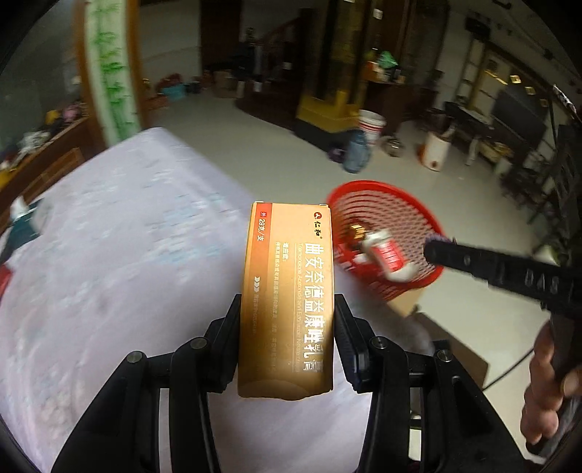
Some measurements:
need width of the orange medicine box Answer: approx. 45 mm
